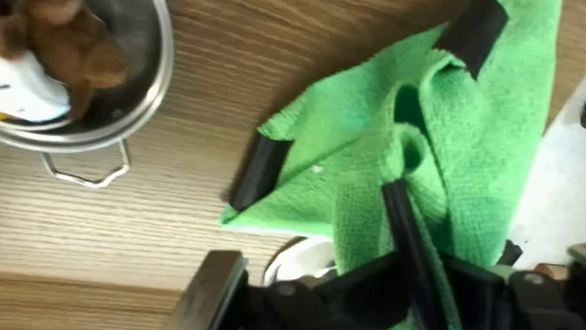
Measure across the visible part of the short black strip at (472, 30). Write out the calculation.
Actual span ≈ 1.8 cm
Edge pixels: (455, 19), (493, 45)
Apparent span = √((493 − 455)² + (45 − 19)²) = 46 px
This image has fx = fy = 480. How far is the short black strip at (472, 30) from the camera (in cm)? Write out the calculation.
Depth = focal length × actual span / apparent span = 480 × 1.8 / 46 = 18.8 cm
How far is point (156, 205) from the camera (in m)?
0.26
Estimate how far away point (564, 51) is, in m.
0.24
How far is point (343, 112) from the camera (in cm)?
22.7
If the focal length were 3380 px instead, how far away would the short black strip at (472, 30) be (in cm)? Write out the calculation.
Depth = focal length × actual span / apparent span = 3380 × 1.8 / 46 = 132.3 cm
